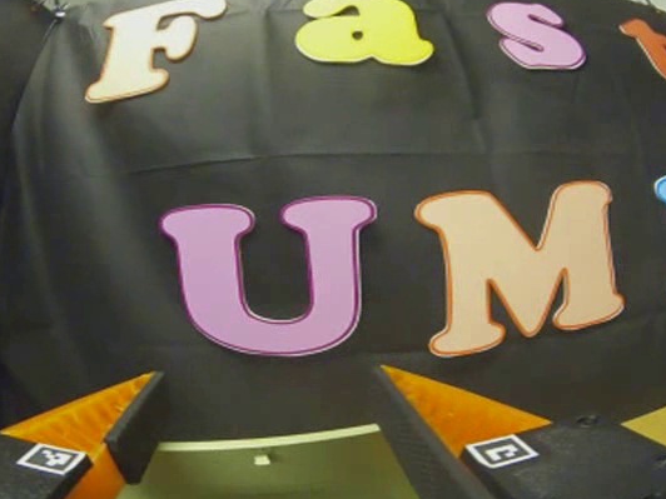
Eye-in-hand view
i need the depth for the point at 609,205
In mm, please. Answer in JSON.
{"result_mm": 532}
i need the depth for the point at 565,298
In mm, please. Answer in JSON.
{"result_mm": 531}
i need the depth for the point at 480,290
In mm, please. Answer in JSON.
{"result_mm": 534}
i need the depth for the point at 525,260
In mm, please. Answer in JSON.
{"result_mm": 530}
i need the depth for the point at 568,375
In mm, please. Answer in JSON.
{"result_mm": 552}
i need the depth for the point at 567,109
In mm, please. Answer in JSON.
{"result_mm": 576}
